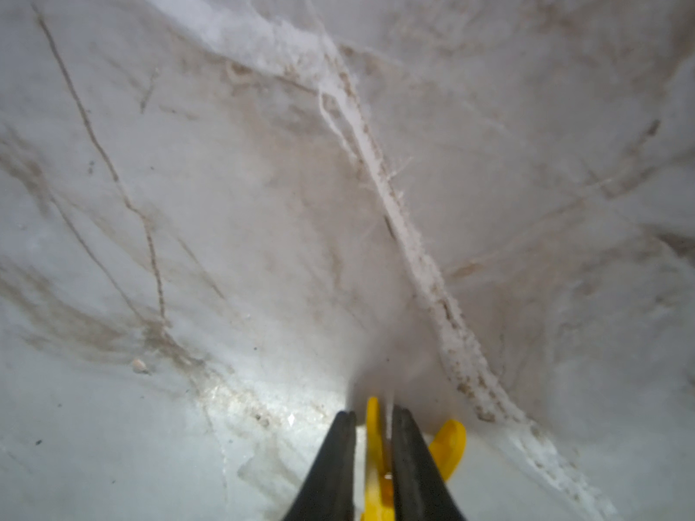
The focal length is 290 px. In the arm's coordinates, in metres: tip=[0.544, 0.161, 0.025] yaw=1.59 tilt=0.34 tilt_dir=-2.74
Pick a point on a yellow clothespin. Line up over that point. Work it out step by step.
Yellow clothespin: pixel (449, 440)
Spot straight below the gripper: (376, 426)
Offset right in the image ≈ 0.023 m
Offset up in the image ≈ -0.001 m
Image right, in the arm's axes = (cos(yaw), sin(yaw)) = (cos(1.59), sin(1.59)) = (-0.019, 1.000)
Image up, in the arm's axes = (-sin(yaw), cos(yaw)) = (-1.000, -0.019)
Move = offset right × image right + offset up × image up = 0.023 × (-0.019, 1.000) + (-0.001) × (-1.000, -0.019) = (0.001, 0.023) m
Goal = tip + move = (0.544, 0.161) + (0.001, 0.023) = (0.545, 0.184) m
Distance to move = √(0.001² + 0.023²) = 0.023 m
Lined up before moving (within 0.02 m)? 0.023 ≥ 0.02, so no
